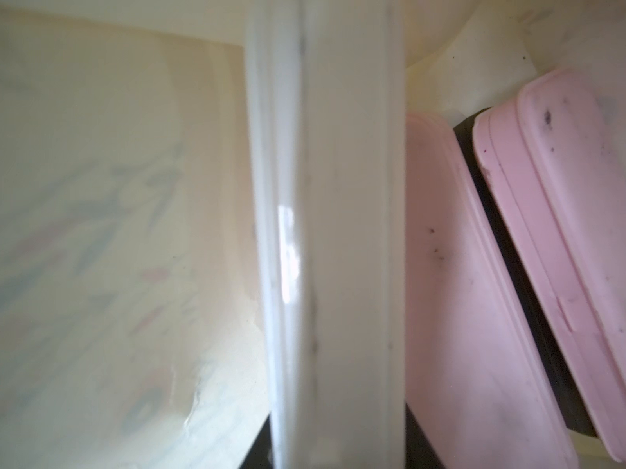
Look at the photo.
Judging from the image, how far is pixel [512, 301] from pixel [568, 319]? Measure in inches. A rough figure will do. They're about 1 in apart.
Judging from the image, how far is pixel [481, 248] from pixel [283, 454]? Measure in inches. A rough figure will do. They're about 5 in apart.
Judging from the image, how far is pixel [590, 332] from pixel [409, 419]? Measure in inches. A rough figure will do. They're about 4 in apart.
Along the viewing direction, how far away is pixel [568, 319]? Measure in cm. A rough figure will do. The depth is 12 cm.
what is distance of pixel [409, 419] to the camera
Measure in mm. Estimated at 72 mm.
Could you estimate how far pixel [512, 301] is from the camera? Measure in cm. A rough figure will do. Depth: 13 cm.
